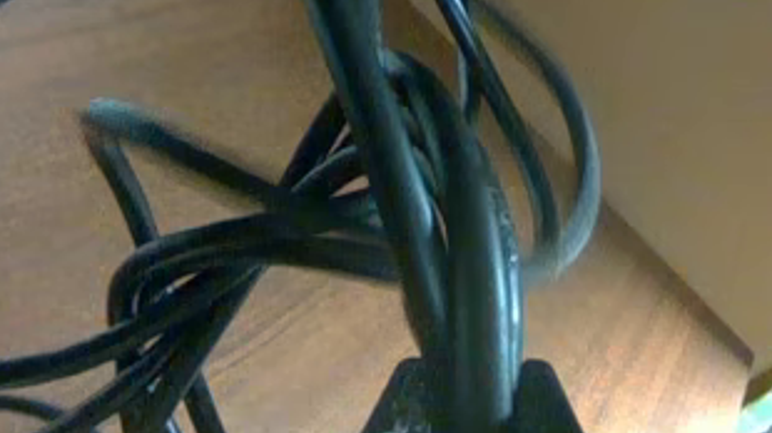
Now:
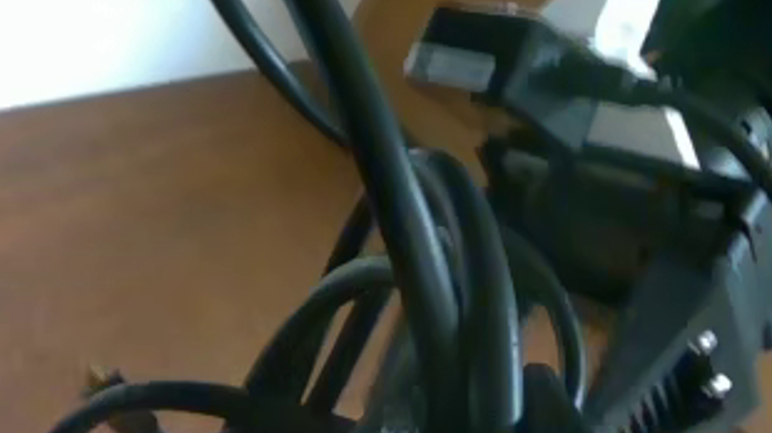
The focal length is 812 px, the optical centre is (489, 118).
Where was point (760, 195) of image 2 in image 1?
moved
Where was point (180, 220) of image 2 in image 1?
[163, 81]
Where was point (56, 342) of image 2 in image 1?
[21, 199]
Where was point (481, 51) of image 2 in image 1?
moved
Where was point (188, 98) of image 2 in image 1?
out of view
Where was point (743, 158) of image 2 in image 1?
moved
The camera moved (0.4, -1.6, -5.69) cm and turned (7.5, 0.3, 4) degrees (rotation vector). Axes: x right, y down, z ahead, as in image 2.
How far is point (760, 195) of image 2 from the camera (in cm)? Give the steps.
In image 1: it moved, so can't triangulate
Depth by eye ≈ 22.6 cm
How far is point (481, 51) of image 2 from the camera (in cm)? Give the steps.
In image 1: it moved, so can't triangulate
Depth by eye ≈ 20.9 cm
